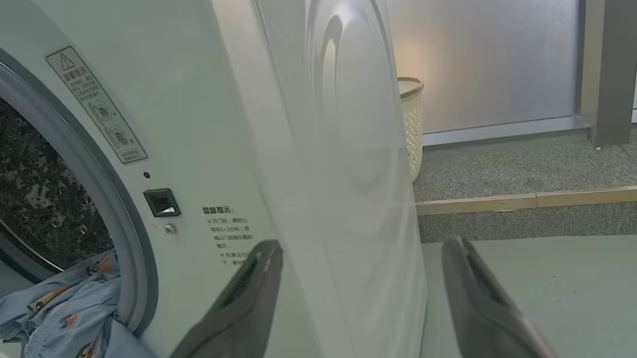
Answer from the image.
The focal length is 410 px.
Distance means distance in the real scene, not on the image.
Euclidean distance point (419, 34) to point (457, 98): 21.8 cm
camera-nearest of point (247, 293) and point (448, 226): point (247, 293)
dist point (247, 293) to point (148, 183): 25.8 cm
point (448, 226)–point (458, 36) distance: 52.5 cm
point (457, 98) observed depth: 117.1 cm
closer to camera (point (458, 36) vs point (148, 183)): point (148, 183)
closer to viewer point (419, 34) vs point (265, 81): point (265, 81)
